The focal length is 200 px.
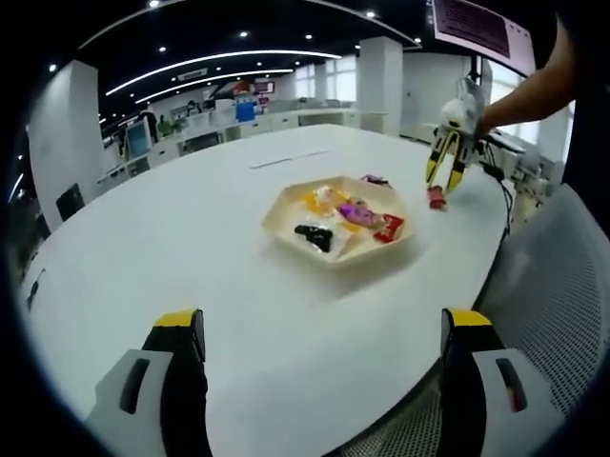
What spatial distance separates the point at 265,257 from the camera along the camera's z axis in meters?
0.25

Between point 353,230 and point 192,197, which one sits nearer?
point 353,230

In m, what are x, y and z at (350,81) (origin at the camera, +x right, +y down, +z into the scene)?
(0.893, -3.963, 4.372)

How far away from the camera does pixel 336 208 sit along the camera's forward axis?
0.30 meters

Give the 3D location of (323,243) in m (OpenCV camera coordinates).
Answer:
(0.007, 0.019, 0.243)

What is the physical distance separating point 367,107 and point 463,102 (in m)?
4.68

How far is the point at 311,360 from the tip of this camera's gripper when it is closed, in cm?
6.7

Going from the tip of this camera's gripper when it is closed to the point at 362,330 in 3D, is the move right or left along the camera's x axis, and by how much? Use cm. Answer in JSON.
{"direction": "right", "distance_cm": 4.5}

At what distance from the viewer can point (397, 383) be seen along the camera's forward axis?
120mm

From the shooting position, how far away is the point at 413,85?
346.1cm

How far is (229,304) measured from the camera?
0.19 meters

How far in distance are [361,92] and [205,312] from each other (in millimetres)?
5244

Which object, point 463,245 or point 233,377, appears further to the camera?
point 463,245

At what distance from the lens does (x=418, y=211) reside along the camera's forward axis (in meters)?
0.33

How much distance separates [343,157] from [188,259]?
513 millimetres

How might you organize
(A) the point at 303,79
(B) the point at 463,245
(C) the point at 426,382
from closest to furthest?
1. (C) the point at 426,382
2. (B) the point at 463,245
3. (A) the point at 303,79

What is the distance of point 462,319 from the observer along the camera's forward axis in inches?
2.91

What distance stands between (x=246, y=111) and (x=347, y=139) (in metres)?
1.99

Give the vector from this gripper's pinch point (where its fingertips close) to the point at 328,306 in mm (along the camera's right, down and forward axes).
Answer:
(14, 29, 68)

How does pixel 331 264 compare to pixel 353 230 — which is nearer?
pixel 331 264

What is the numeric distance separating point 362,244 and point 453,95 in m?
4.71

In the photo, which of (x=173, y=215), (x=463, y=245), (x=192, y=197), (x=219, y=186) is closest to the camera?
(x=463, y=245)

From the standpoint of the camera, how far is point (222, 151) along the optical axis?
0.79 m

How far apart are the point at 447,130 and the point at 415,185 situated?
0.505ft

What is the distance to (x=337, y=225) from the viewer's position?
0.852 ft

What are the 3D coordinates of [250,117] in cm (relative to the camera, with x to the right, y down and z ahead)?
(-86.0, -140.6, 220.5)

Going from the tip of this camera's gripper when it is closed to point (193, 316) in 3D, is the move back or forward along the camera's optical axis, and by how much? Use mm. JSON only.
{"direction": "back", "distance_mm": 40}
